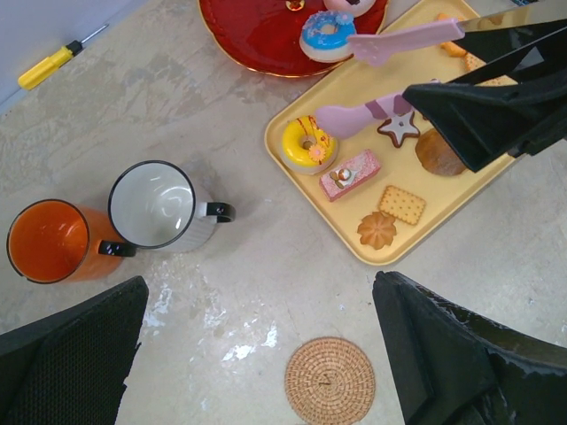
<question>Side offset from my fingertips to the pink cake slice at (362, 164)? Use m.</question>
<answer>Close to 0.092 meters to the right.</answer>
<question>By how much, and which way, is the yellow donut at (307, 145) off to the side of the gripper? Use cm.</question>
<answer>It's 3.2 centimeters to the right.</answer>
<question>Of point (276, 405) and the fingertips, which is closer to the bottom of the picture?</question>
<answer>Point (276, 405) is closer to the bottom edge than the fingertips.</answer>
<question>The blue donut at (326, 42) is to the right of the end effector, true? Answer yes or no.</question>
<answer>yes</answer>
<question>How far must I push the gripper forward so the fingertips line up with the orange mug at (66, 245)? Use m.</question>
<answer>About 0.201 meters.</answer>
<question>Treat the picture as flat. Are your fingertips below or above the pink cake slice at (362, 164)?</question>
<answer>The fingertips appear below the pink cake slice at (362, 164) in the picture.</answer>
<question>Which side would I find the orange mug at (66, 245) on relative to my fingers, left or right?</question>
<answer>left</answer>
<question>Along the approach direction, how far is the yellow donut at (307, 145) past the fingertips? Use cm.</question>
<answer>Close to 27.1 centimeters.</answer>
